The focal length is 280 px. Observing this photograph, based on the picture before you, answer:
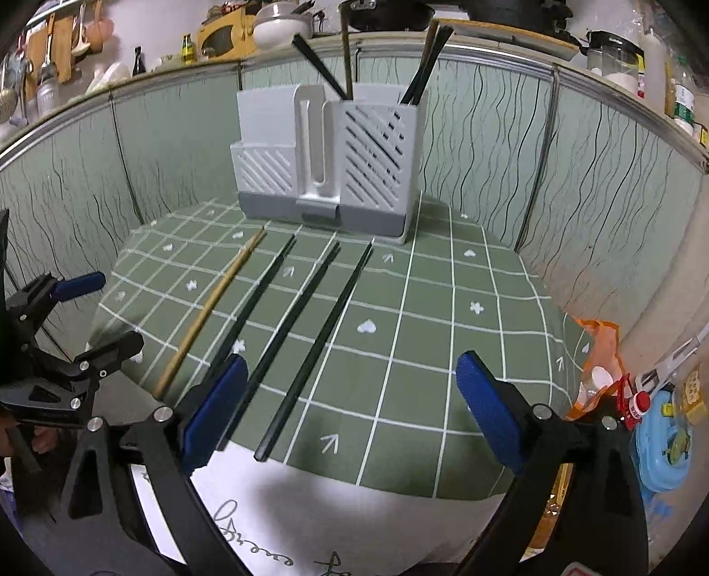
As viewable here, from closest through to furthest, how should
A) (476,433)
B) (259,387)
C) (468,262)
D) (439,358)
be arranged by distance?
(476,433)
(259,387)
(439,358)
(468,262)

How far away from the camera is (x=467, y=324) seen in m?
0.234

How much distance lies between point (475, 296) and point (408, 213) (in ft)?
0.391

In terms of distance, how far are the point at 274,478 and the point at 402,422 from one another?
9.3 centimetres

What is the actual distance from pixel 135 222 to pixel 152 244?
454 millimetres

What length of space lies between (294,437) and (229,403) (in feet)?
0.300

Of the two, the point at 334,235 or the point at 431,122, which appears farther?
the point at 431,122

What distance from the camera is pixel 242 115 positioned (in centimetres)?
29.3

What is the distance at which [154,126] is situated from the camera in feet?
1.695

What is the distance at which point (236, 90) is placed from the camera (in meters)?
0.687

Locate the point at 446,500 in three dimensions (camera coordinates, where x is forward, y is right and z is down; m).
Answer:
(0.126, 0.057, 0.131)

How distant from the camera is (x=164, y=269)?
28.4 cm

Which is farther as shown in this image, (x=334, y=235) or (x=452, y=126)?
(x=452, y=126)

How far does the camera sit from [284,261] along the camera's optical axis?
0.969 ft

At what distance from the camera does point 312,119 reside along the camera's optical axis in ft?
0.849

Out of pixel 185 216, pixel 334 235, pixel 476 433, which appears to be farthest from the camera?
pixel 185 216

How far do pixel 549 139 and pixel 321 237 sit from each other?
19.11 inches

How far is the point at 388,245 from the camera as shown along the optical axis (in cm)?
32.0

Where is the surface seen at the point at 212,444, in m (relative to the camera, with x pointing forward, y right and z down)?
(0.072, -0.047, 0.052)

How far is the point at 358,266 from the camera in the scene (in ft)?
0.932

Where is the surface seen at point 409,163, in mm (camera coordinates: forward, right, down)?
(258, 56, -127)

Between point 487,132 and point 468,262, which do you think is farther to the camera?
point 487,132

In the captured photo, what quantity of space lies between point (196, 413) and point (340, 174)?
0.913 ft
